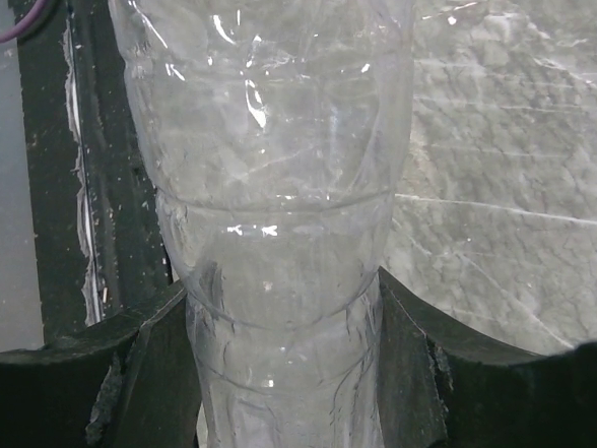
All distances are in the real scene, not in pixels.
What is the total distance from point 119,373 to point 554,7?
0.354m

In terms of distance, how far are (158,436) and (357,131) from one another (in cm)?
9.5

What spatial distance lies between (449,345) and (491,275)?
0.716 ft

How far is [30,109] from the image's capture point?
1.184ft

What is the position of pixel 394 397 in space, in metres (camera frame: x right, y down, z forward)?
(0.024, 0.043, 0.099)

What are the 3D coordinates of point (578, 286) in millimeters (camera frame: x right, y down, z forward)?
(182, 41, 254)

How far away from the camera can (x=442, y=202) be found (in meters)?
0.279

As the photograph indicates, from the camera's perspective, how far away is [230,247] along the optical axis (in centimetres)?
11.6

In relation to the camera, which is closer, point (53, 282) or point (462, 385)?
point (462, 385)

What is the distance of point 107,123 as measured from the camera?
344 mm

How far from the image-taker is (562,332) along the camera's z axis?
0.827ft

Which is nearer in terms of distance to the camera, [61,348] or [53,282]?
[61,348]

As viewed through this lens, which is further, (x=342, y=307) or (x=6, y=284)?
(x=6, y=284)

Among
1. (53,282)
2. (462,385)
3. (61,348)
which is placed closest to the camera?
(462,385)

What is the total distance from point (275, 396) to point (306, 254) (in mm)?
45

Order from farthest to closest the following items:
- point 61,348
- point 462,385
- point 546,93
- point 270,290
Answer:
point 546,93 > point 270,290 > point 61,348 > point 462,385

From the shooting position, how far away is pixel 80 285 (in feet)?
1.060

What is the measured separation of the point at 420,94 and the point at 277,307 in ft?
0.772

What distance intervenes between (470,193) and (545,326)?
9.9cm

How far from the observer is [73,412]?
0.195ft

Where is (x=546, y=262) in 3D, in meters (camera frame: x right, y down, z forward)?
(0.165, 0.026, 0.260)

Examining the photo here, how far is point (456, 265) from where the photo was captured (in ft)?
0.890

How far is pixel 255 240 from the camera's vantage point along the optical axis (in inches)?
4.49
